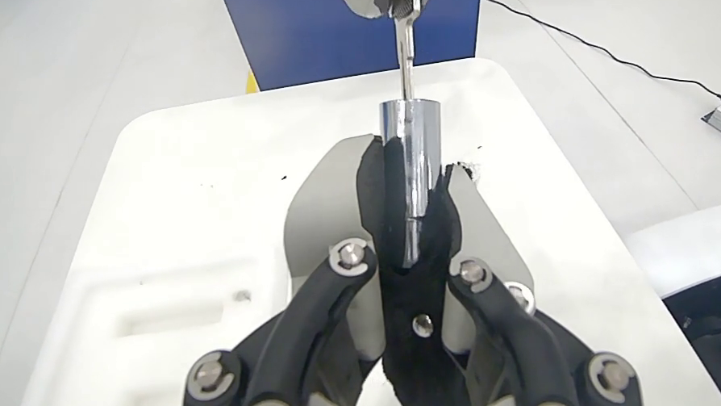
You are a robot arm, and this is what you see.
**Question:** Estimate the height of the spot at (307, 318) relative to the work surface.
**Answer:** Around 29.2 cm

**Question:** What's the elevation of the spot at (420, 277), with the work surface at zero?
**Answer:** Around 26.8 cm

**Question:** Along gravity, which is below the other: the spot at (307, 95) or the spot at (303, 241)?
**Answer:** The spot at (307, 95)

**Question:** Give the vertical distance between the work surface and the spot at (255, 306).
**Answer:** Around 3.2 cm

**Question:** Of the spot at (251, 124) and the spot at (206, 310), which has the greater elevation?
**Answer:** The spot at (206, 310)

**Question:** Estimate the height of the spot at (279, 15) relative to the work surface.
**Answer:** Around 8.5 cm

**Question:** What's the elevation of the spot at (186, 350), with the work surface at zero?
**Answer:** Around 3.0 cm

